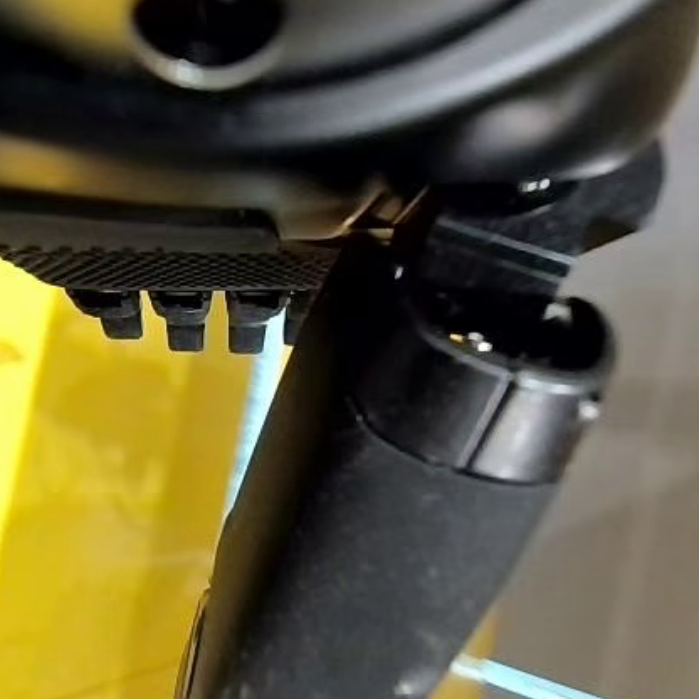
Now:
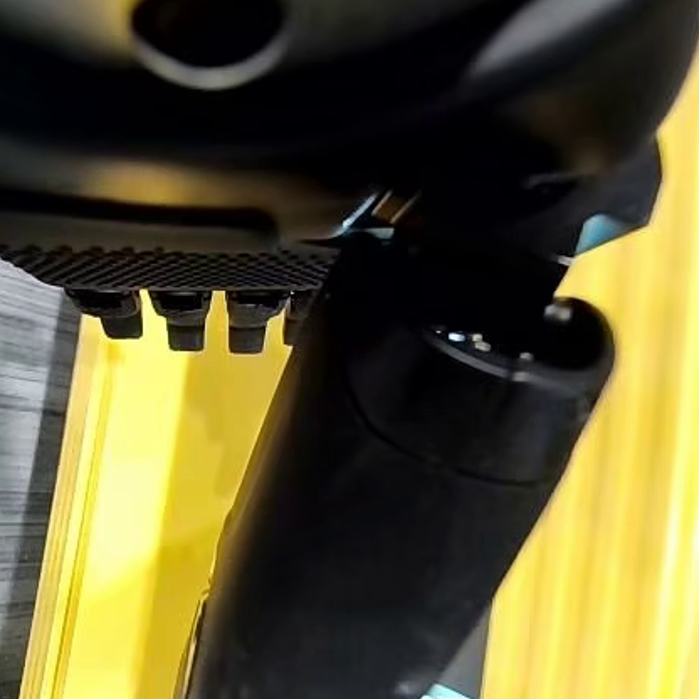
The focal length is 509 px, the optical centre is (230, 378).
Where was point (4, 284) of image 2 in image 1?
out of view
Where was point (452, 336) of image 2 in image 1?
on the gripper
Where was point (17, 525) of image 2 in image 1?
out of view
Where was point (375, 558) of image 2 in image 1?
on the gripper
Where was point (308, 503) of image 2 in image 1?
on the gripper
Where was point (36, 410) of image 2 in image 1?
out of view
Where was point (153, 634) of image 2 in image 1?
[22, 495]
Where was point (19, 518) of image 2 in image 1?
out of view
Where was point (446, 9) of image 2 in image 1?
on the gripper
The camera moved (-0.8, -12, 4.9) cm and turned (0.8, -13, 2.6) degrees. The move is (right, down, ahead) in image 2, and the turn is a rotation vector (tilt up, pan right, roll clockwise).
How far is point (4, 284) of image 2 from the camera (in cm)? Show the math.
In image 1: out of view, so can't triangulate
Estimated depth ~ 58.5 cm
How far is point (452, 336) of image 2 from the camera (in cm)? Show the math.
In image 1: it moves with the camera, so can't triangulate
Estimated depth ~ 5.6 cm
